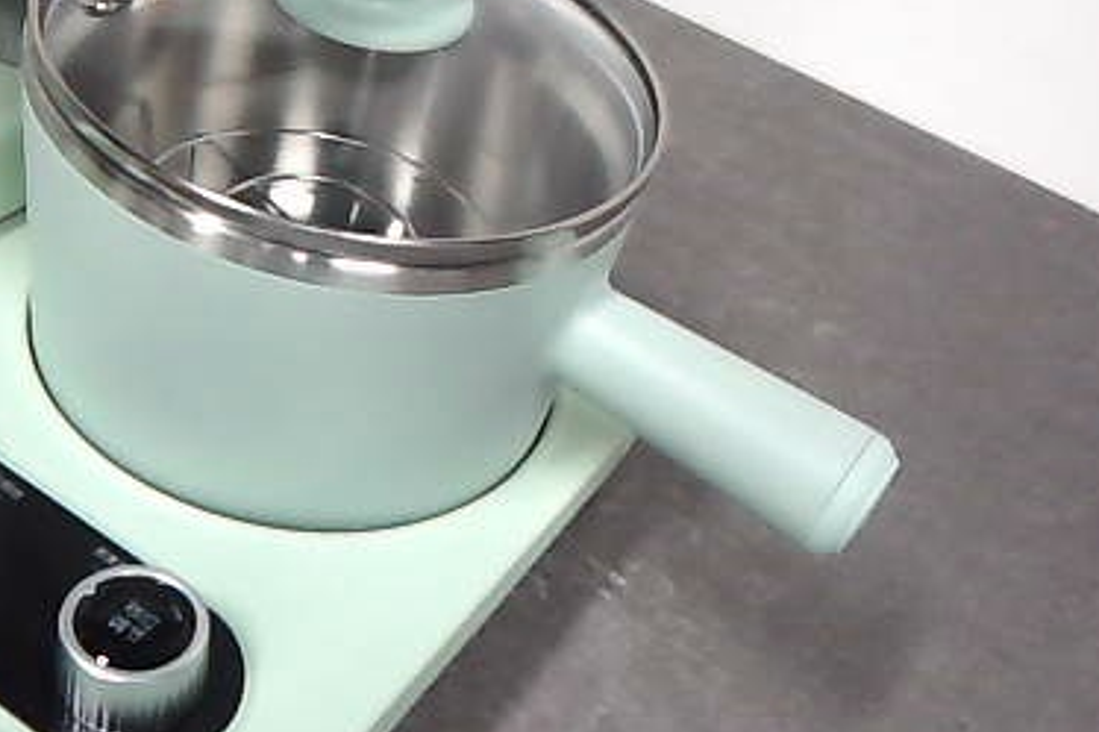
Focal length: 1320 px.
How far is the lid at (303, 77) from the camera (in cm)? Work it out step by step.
Real size ≈ 16.0 cm
Edges: (27, 77), (653, 77)
Apparent size = 653 - 27 = 626 px
Distance = focal length * real size / apparent size = 1320 * 16.0 / 626 = 33.7 cm
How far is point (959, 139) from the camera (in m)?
0.679
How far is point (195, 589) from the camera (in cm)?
32.6
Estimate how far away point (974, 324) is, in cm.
57.0
